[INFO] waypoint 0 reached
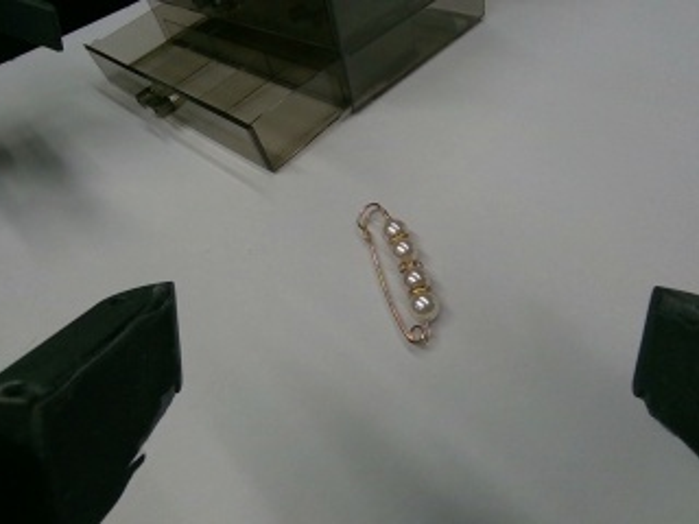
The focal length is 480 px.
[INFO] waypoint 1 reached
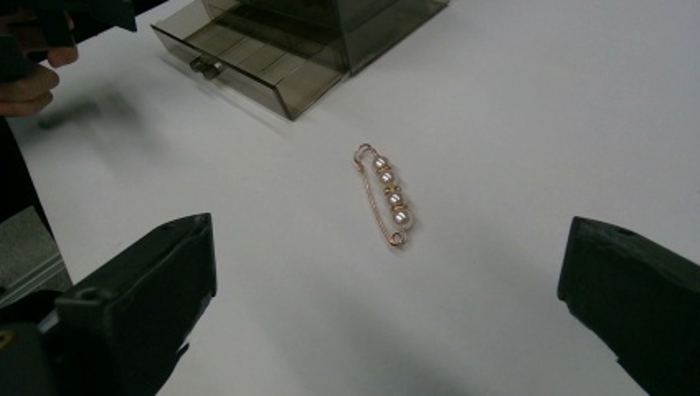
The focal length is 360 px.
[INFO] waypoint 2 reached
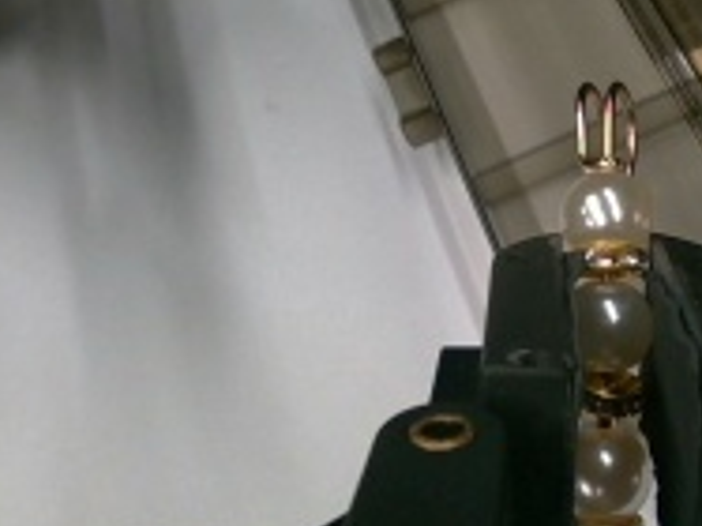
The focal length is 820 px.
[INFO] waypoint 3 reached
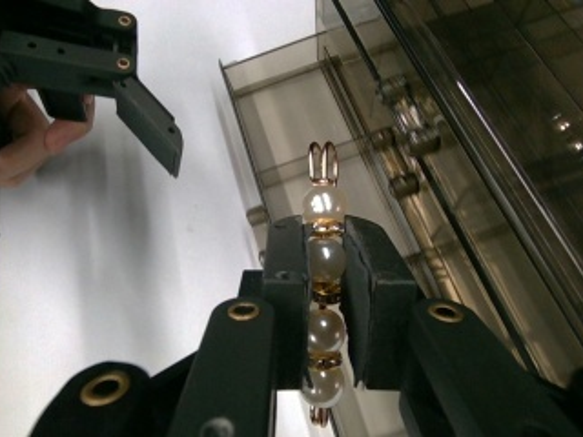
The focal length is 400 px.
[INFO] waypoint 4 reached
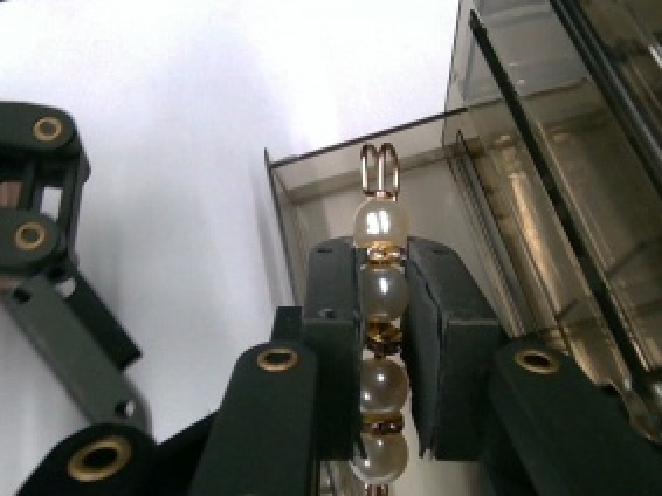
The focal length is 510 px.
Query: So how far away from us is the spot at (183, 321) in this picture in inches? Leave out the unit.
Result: 7.4
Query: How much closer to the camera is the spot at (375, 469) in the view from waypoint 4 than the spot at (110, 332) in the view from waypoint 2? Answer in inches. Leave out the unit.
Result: 6.6
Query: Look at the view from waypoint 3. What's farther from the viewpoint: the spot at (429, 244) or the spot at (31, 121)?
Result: spot at (31, 121)
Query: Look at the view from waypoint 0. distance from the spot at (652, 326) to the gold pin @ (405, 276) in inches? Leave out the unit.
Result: 4.4
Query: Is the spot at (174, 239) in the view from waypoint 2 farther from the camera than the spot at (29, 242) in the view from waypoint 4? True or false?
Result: true
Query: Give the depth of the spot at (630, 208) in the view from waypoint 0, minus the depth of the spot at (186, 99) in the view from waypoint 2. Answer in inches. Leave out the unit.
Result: -3.4
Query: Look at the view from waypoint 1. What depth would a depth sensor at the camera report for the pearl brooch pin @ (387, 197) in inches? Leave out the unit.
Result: 8.0
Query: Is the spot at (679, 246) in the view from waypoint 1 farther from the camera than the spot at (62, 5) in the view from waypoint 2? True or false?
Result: false
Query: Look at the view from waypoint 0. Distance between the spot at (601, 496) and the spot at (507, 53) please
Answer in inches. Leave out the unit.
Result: 9.9
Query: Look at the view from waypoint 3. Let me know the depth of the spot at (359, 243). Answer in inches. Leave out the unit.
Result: 3.3
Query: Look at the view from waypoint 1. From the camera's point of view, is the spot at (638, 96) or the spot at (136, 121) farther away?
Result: spot at (136, 121)
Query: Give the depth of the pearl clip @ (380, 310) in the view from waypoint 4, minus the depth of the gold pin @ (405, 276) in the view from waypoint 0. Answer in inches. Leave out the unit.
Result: -3.8
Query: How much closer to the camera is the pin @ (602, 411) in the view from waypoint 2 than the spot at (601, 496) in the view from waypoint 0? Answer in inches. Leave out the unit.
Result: 1.8
